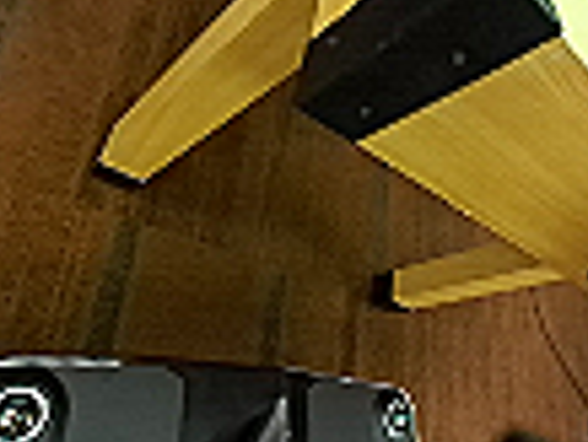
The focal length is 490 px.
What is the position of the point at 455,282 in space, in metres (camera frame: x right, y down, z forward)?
(0.345, 0.133, 1.011)

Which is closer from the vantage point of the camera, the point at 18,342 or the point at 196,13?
the point at 18,342

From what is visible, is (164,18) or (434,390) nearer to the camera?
(164,18)

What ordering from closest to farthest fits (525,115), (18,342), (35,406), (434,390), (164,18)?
(525,115) → (35,406) → (18,342) → (164,18) → (434,390)

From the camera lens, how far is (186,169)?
100.8cm

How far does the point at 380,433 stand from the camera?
76.8 centimetres

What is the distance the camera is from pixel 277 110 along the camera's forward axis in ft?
3.918

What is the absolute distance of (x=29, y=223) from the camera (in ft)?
2.724

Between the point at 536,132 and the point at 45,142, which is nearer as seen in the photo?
the point at 536,132

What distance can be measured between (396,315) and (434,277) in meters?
0.234

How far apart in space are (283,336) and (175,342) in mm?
232

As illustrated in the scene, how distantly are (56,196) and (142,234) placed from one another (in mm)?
149

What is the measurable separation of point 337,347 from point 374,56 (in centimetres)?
95.6

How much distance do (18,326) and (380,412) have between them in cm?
56.5

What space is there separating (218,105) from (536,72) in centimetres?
46.6

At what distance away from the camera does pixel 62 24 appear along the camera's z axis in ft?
3.073

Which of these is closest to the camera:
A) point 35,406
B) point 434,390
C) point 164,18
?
point 35,406

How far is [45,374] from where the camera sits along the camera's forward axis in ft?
1.782

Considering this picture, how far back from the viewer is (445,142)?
30.5 cm

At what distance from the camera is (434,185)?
355 millimetres

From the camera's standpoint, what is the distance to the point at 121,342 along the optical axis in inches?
33.92

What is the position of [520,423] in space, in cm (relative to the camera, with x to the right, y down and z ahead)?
(70.7, 63.4, 146.1)

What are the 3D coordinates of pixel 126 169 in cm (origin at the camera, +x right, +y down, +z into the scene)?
(-27.3, -8.5, 85.1)
